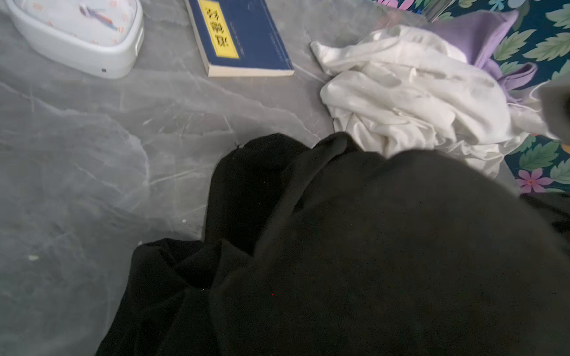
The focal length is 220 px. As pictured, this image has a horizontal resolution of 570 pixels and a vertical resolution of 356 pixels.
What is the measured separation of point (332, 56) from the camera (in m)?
0.355

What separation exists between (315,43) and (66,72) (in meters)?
0.332

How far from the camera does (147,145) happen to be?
0.221 metres

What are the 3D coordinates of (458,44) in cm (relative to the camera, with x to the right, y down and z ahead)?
(21.7, -15.6, 28.7)

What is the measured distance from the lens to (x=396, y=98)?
11.10 inches

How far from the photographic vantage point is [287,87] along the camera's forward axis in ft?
1.078

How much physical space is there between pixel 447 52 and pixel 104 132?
0.400m

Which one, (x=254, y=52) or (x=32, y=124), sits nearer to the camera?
(x=32, y=124)

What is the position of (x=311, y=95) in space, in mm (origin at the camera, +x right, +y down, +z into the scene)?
(40, -118, 344)

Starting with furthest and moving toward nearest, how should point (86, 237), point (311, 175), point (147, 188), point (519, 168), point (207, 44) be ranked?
point (519, 168) → point (207, 44) → point (147, 188) → point (86, 237) → point (311, 175)

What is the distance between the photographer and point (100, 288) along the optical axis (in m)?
0.167

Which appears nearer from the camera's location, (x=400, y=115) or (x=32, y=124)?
(x=32, y=124)

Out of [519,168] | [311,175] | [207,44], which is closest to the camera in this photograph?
[311,175]

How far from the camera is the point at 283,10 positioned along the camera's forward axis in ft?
1.285

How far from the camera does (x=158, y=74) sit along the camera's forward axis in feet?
0.829

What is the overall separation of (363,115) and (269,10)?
0.240m

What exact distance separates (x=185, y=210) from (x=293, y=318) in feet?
0.591

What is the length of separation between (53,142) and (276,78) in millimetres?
261

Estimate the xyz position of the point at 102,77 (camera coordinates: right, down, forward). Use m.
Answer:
(-0.190, -0.098, 0.225)

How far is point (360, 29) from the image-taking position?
18.79 inches

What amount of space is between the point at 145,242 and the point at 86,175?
0.077 metres

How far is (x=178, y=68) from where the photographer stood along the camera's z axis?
0.872ft

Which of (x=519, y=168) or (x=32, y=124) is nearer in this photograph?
(x=32, y=124)
